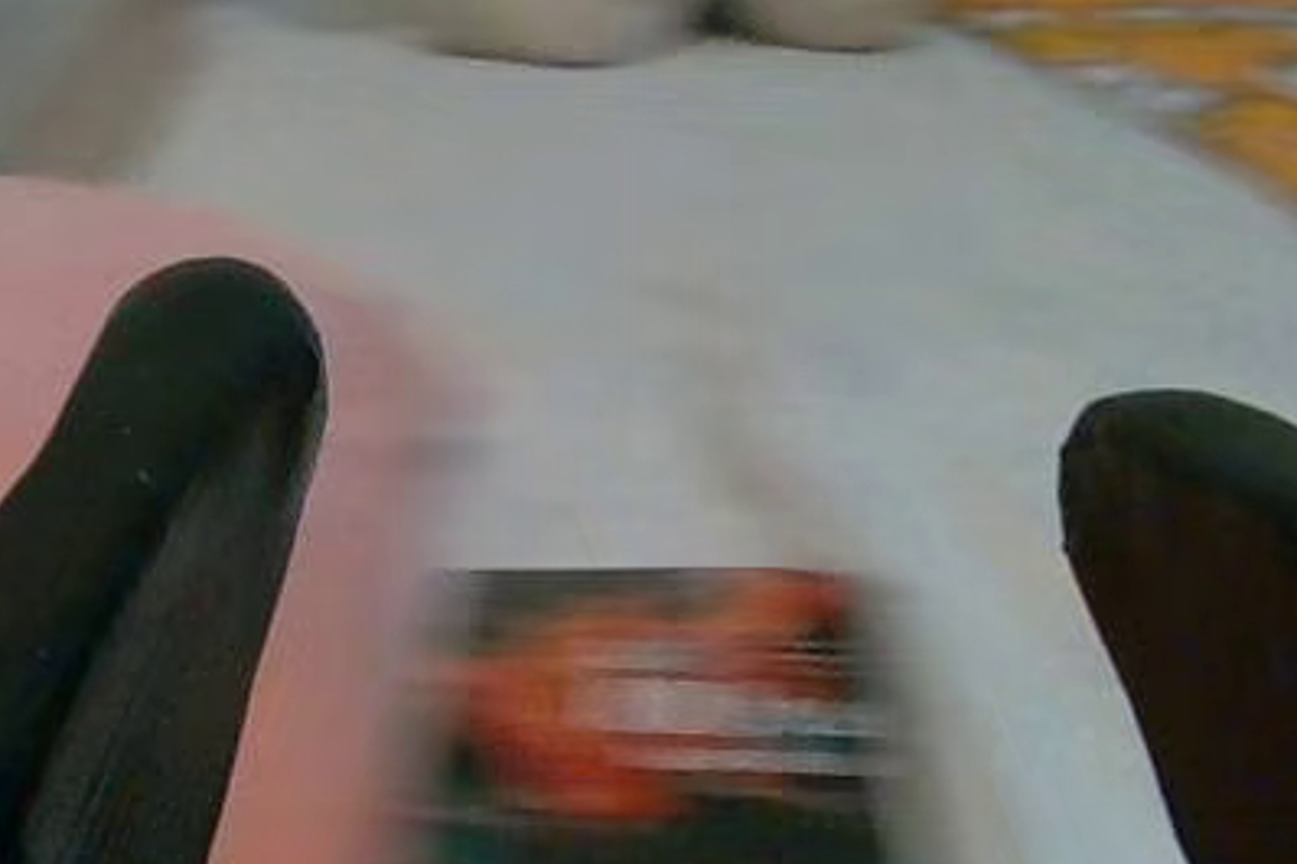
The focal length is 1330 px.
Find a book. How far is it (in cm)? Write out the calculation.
Position in the image: (656, 846)
Endpoints: (428, 829), (878, 829)
Apparent size = 878 − 428 = 450 px
Physical size ≈ 12.7 cm
Distance = focal length × physical size / apparent size = 1330 × 12.7 / 450 = 37.5 cm
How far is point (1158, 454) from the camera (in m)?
0.09
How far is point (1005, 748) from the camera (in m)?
0.41
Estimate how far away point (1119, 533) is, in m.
0.10
